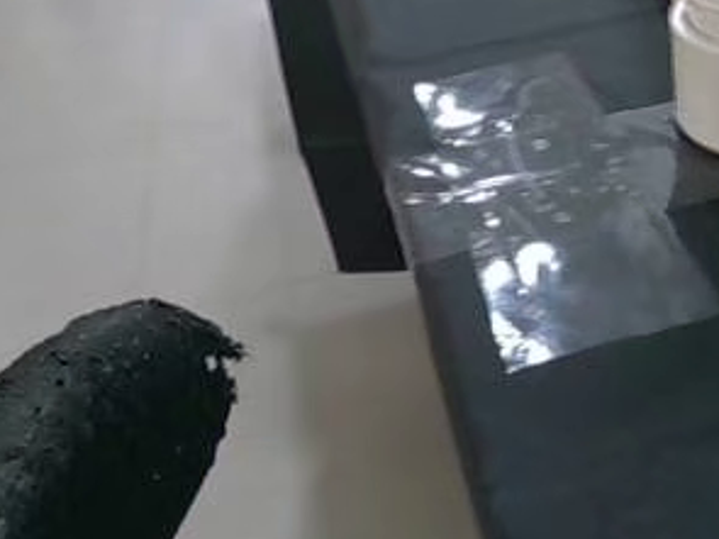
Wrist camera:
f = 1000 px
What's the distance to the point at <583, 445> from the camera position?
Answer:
The depth is 21.1 cm.
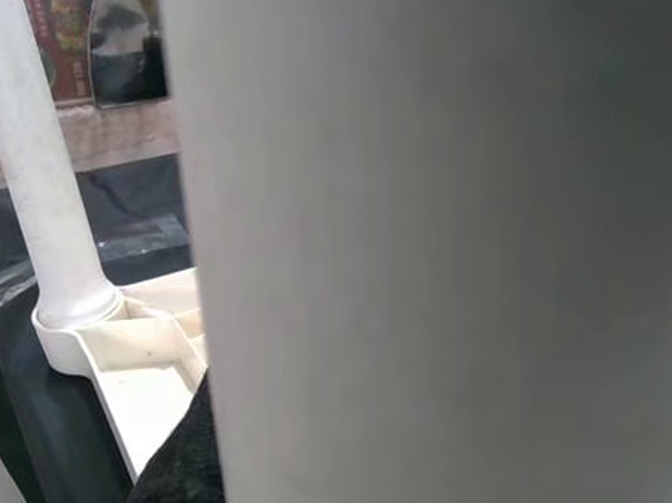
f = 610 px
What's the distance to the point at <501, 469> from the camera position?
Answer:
The depth is 5.9 cm.
